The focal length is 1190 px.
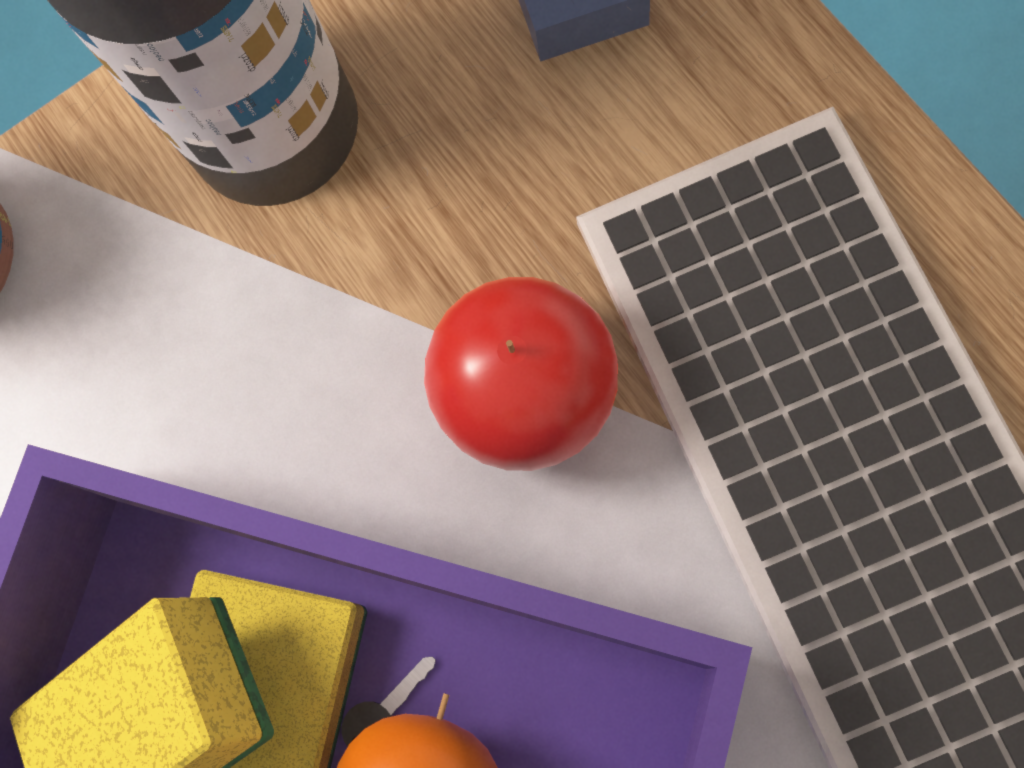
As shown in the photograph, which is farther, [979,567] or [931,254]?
[931,254]

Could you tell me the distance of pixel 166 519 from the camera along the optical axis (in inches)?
21.58

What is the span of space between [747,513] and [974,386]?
0.11 m

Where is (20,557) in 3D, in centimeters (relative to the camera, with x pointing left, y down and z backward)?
(19.9, 7.0, -48.3)

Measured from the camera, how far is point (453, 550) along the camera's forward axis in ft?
1.75

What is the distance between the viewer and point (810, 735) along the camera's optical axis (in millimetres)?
500

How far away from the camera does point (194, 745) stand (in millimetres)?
432

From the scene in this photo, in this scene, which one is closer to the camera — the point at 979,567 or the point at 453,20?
the point at 979,567

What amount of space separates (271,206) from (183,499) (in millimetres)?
174

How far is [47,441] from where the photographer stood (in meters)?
0.57

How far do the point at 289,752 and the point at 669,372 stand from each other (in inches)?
9.03

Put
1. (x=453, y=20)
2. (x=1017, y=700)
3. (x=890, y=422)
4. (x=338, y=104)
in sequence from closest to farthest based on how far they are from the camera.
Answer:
1. (x=1017, y=700)
2. (x=890, y=422)
3. (x=338, y=104)
4. (x=453, y=20)

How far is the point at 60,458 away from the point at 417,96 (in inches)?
9.66

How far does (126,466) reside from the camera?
1.835 ft

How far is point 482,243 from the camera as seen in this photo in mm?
569

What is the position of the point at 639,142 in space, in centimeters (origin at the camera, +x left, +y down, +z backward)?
(-6.1, -11.6, -57.3)

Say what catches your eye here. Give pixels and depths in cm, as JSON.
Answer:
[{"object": "sponge", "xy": [150, 696], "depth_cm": 44.6}, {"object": "key", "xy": [387, 707], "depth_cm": 51.5}]

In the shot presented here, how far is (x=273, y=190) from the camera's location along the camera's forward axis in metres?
0.57
